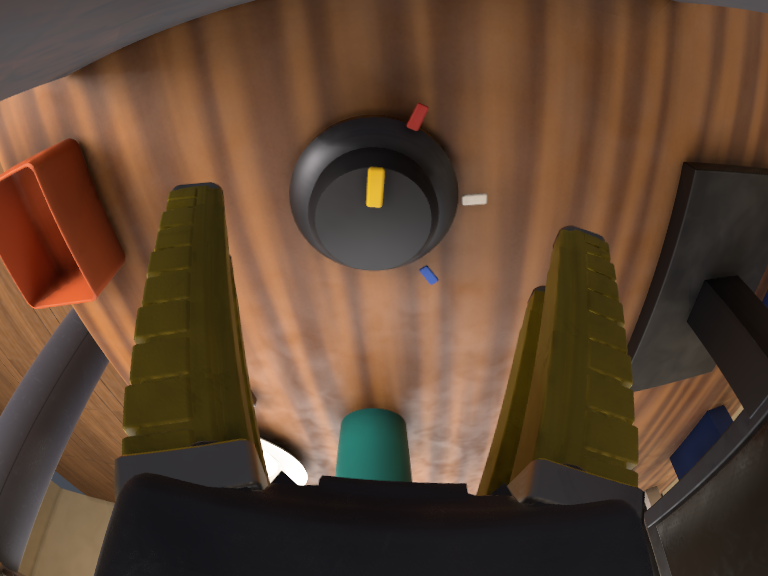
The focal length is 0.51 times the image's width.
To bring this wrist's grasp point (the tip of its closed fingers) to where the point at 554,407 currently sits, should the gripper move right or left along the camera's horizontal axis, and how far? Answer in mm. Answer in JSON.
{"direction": "right", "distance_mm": 33}

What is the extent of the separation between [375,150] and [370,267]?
81 mm

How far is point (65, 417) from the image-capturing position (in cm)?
54.0

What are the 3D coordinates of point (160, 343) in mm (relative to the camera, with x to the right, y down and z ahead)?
(-46, 11, 70)

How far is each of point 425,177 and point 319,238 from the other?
0.081 m

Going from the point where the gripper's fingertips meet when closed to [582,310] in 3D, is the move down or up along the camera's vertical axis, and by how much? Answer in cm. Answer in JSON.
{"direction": "down", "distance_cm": 2.1}

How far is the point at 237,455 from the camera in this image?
0.054 m

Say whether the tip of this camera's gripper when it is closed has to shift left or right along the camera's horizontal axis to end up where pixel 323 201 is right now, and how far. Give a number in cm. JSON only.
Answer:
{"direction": "left", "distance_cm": 4.0}

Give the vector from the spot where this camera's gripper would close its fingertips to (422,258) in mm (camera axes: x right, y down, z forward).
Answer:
(30, -9, 171)

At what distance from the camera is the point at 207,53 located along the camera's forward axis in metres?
0.212

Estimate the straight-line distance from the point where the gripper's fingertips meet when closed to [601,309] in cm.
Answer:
8.0

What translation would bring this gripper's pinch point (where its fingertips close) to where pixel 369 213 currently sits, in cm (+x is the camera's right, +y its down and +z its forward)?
(-1.1, -3.1, 9.5)

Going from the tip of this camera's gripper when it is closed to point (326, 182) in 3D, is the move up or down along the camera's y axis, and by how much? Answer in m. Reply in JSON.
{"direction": "up", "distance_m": 0.050}

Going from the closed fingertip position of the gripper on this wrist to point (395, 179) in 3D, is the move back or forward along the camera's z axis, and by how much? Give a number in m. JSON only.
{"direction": "forward", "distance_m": 0.085}

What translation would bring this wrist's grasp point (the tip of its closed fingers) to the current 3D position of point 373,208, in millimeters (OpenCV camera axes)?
(-9, -34, 93)

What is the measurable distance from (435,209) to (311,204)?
0.081 m

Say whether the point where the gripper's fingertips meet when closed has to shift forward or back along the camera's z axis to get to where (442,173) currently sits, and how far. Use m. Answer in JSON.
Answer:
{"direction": "forward", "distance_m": 0.109}

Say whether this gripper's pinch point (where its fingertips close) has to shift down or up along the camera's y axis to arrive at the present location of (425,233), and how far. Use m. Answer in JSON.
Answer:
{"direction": "up", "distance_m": 0.021}

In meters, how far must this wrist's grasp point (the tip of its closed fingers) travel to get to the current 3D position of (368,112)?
0.143

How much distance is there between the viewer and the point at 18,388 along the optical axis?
49.6 cm
